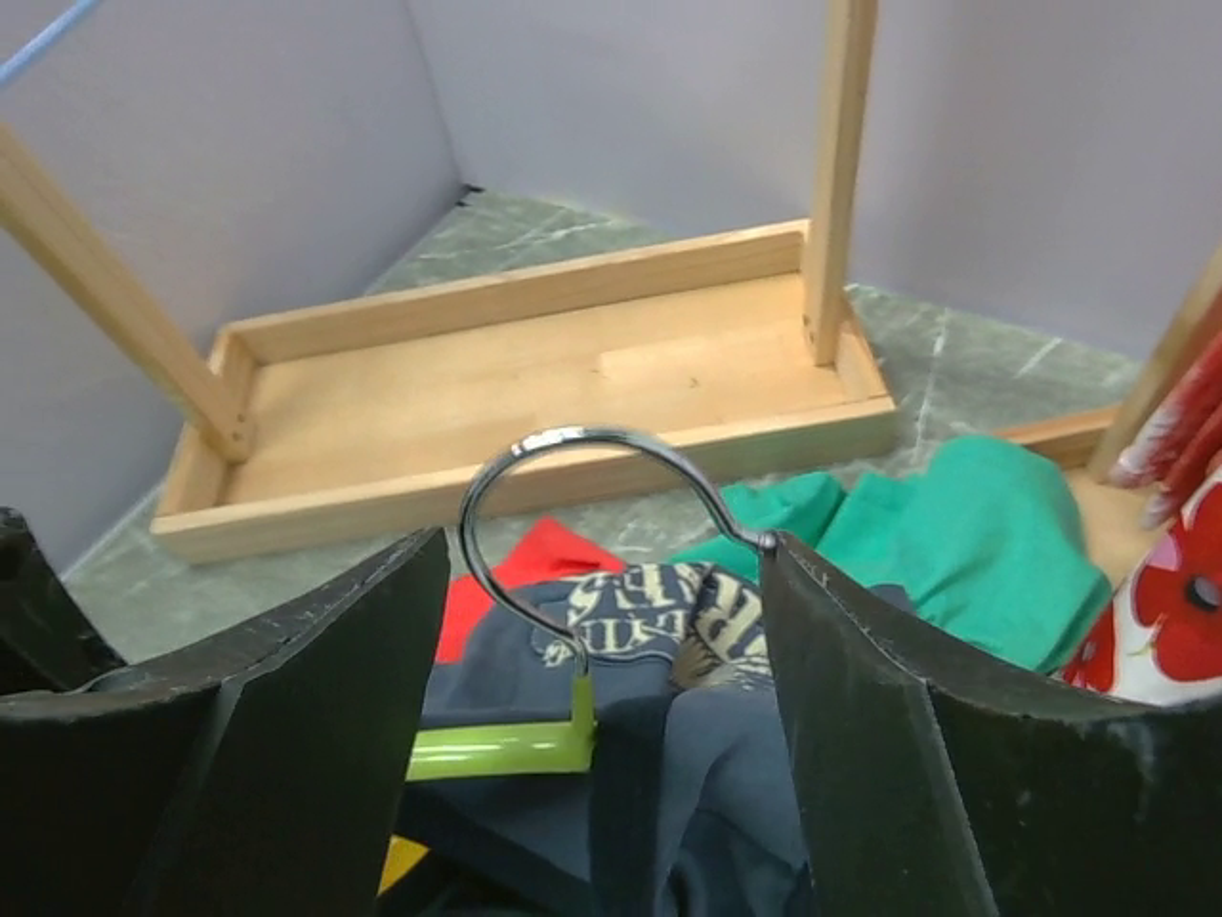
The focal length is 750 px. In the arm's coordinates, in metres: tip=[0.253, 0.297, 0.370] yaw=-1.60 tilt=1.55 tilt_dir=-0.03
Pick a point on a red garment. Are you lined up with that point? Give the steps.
Red garment: pixel (554, 553)
Spot straight below the gripper: (721, 875)
Gap right in the image ≈ -0.091 m
Gap up in the image ≈ 0.176 m
Image right, in the arm's axes = (cos(yaw), sin(yaw)) = (cos(-1.60), sin(-1.60)) = (-0.029, -1.000)
Image up, in the arm's axes = (-sin(yaw), cos(yaw)) = (1.000, -0.029)
Move = gap right × image right + gap up × image up = -0.091 × (-0.029, -1.000) + 0.176 × (1.000, -0.029) = (0.179, 0.086) m
Goal = tip + move = (0.253, 0.297) + (0.179, 0.086) = (0.432, 0.383) m
Length of the move = √(0.179² + 0.086²) = 0.199 m
Lined up (within 0.02 m)? 0.199 ≥ 0.02, so no
